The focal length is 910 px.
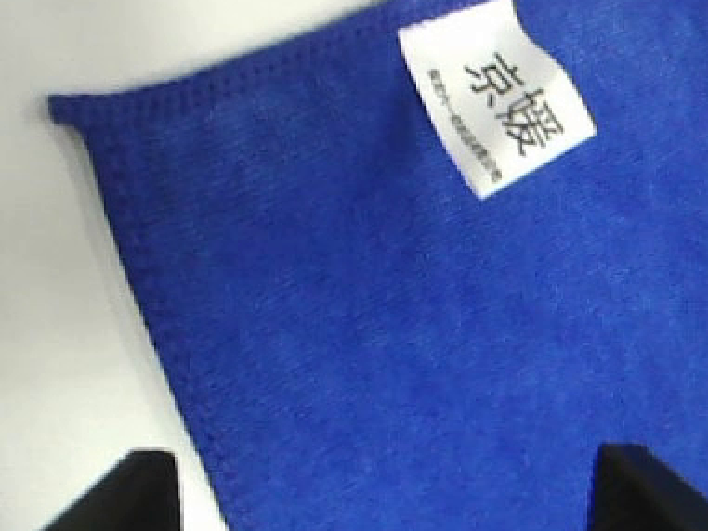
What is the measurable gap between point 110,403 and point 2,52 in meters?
0.06

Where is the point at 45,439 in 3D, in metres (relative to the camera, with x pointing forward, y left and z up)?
(0.159, 0.053, -0.030)

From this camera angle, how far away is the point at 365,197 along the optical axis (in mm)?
173

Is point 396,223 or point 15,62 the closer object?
point 15,62

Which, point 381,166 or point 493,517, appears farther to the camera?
point 493,517

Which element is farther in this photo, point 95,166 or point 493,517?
point 493,517

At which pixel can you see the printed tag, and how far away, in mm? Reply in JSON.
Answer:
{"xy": [498, 101], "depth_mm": 169}

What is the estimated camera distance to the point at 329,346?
177 millimetres

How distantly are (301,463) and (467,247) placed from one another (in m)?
0.05

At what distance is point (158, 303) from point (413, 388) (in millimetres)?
55

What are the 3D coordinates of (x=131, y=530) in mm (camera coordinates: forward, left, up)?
(98, 23, -28)

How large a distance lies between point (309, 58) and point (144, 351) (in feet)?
0.20

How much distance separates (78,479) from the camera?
0.16 m

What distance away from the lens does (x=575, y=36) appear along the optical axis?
0.18 meters

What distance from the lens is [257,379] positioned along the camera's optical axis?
17.2 centimetres

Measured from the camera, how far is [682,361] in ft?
0.70

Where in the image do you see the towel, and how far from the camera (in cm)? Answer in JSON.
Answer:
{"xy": [591, 351], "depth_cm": 20.2}

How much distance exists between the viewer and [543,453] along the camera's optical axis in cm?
20.2

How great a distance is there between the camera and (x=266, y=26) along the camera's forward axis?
16.1 cm
